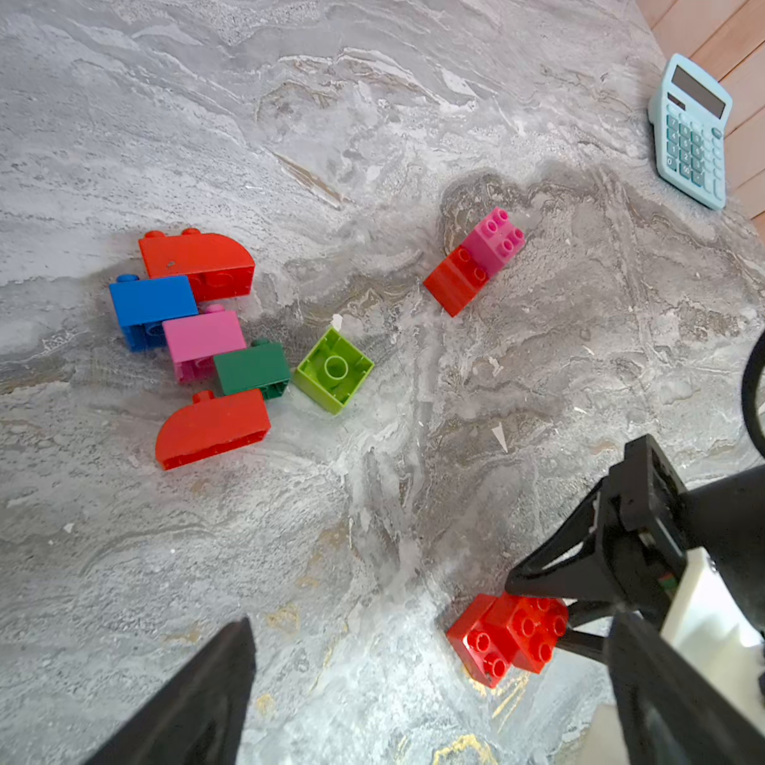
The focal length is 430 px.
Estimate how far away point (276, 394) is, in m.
0.23
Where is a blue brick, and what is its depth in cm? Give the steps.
Pixel: (152, 300)
Opposite edges: (149, 279), (164, 346)
Span in the image = √((164 − 149)² + (346 − 279)²) = 69 px
Actual span ≈ 3.1 cm
Distance = focal length × actual span / span in the image = 430 × 3.1 / 69 = 19.3 cm
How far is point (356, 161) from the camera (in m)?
0.30
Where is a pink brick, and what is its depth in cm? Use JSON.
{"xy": [203, 335], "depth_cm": 19.9}
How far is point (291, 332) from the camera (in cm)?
25.1
